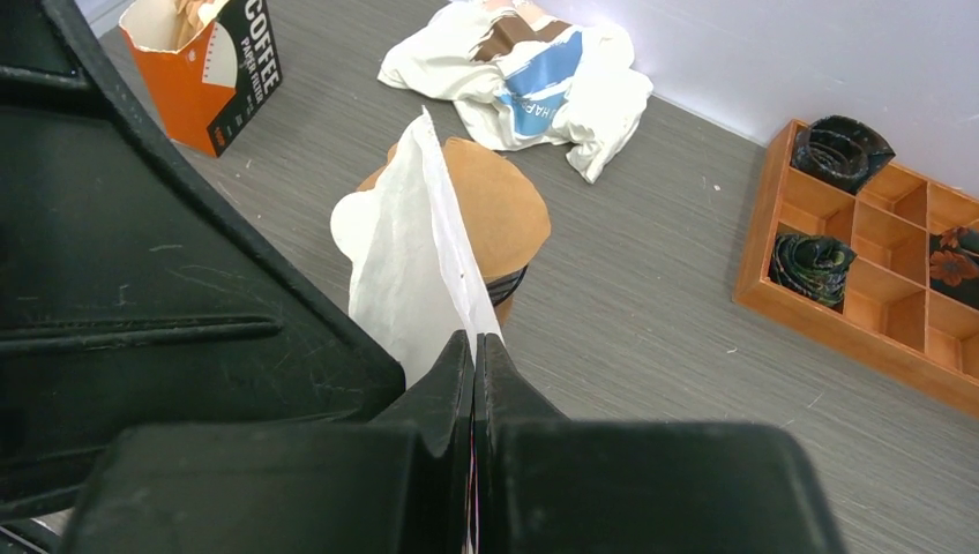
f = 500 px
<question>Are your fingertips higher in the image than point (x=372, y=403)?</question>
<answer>Yes</answer>
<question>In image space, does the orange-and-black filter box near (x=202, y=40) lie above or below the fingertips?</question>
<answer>Above</answer>
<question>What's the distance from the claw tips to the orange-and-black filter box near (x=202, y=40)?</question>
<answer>Around 16.7 inches</answer>
